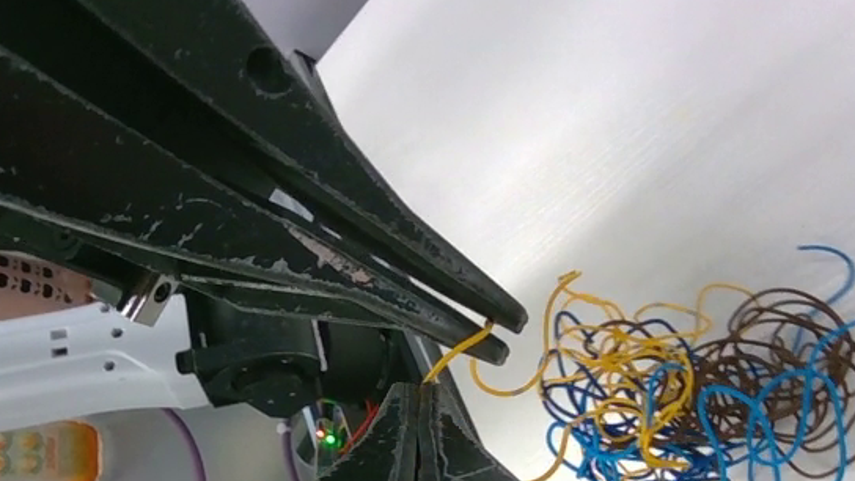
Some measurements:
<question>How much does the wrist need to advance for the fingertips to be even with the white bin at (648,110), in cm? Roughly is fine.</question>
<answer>Approx. 25 cm.</answer>
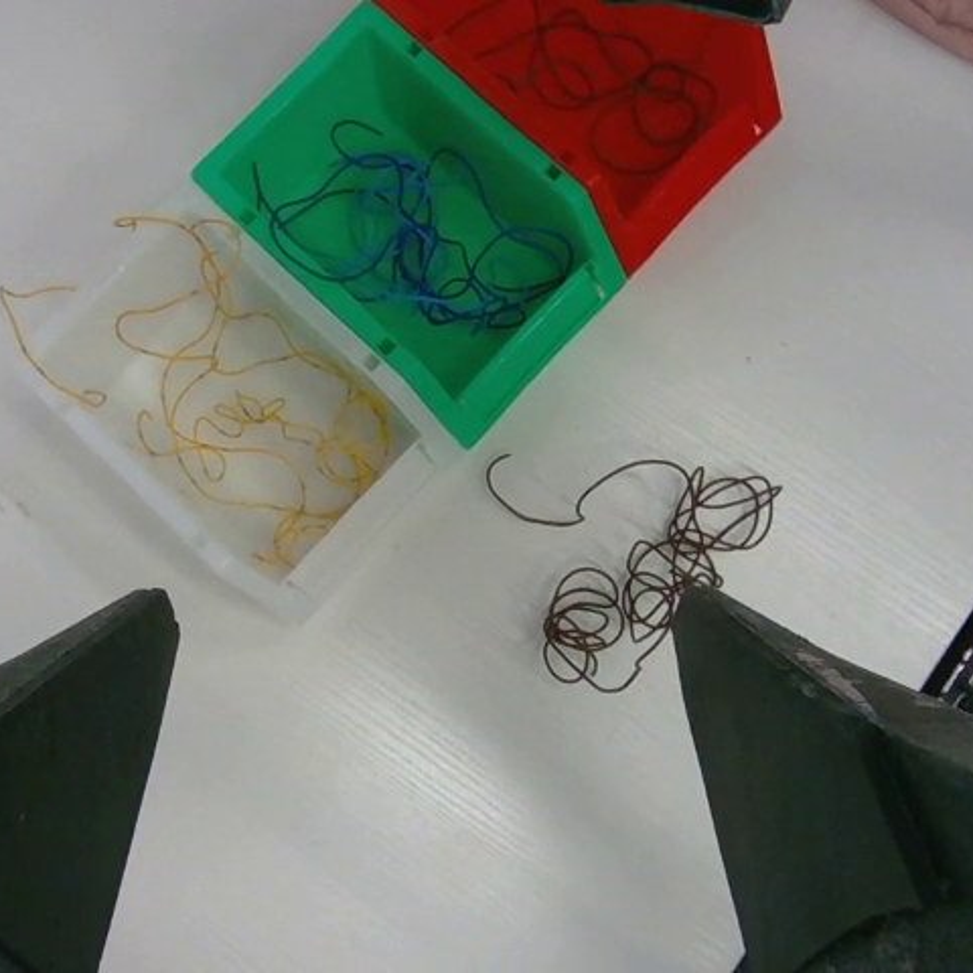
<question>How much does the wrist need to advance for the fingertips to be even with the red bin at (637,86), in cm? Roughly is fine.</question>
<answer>Approx. 40 cm.</answer>
